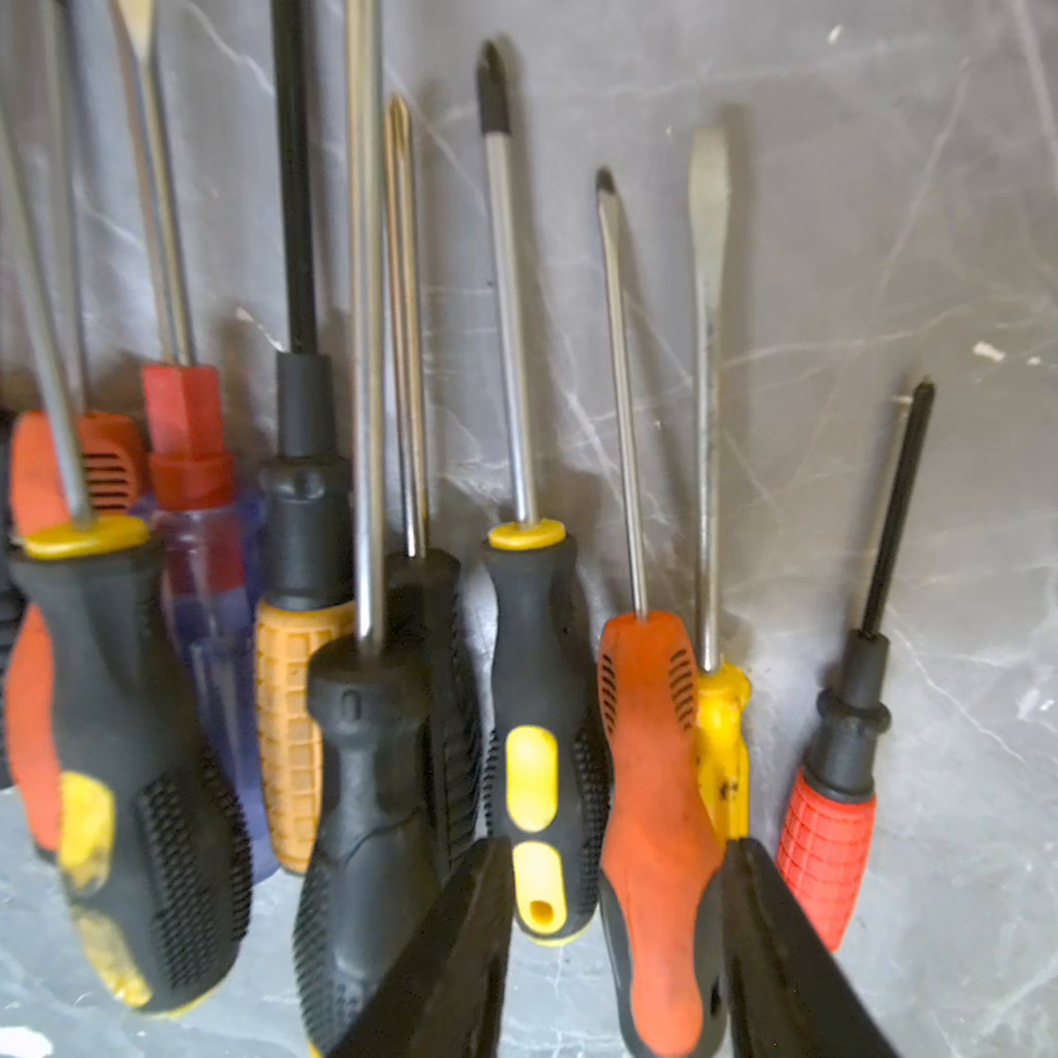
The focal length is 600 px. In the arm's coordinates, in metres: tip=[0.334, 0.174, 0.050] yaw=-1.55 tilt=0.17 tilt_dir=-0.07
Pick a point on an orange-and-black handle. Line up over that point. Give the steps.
Orange-and-black handle: at (659, 823)
Spot straight below the gripper: (604, 761)
Error right in the image ~ 0.010 m
Error up in the image ~ -0.009 m
Image right, in the arm's axes = (cos(yaw), sin(yaw)) = (cos(-1.55), sin(-1.55)) = (0.021, -1.000)
Image up, in the arm's axes = (-sin(yaw), cos(yaw)) = (1.000, 0.021)
Move = error right * image right + error up * image up = 0.010 * (0.021, -1.000) + (-0.009) * (1.000, 0.021) = (-0.009, -0.010) m
Goal = tip + move = (0.334, 0.174) + (-0.009, -0.010) = (0.325, 0.164) m
Length of the move = sqrt((-0.009)**2 + (-0.010)**2) = 0.013 m
Lined up before the move (within 0.02 m)? 0.013 < 0.02, so yes
